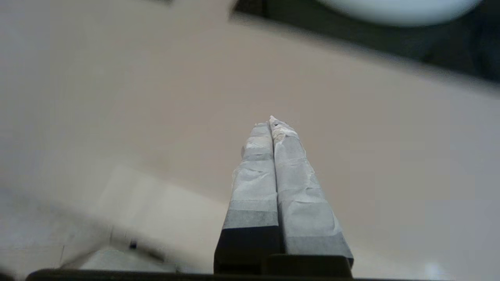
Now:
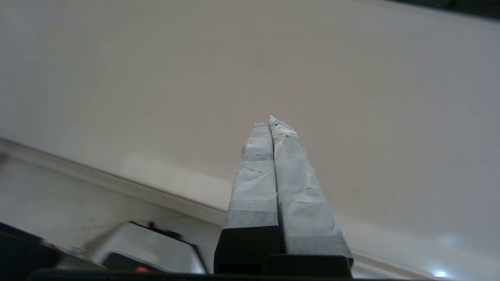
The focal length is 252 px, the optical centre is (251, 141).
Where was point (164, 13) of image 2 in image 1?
[157, 57]
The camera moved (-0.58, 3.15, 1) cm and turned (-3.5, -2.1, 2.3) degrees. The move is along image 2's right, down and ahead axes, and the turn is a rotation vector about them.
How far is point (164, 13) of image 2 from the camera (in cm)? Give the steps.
Match in image 1: (157, 57)
Lens distortion: small
Without the rotation = (157, 57) rotated by (3.5, 2.1, -2.3) degrees = (162, 45)
Shift in y = 45 - 13 = 32 px
Pixels from centre = 45 - 141 = -96 px
Depth = (focal length * move down - pixels from centre * move ahead) / shift = (252 * 3.15 - (-96) * 1) / 32 = (793.8 - (-96)) / 32 = 889.8 / 32 = 27.8 cm
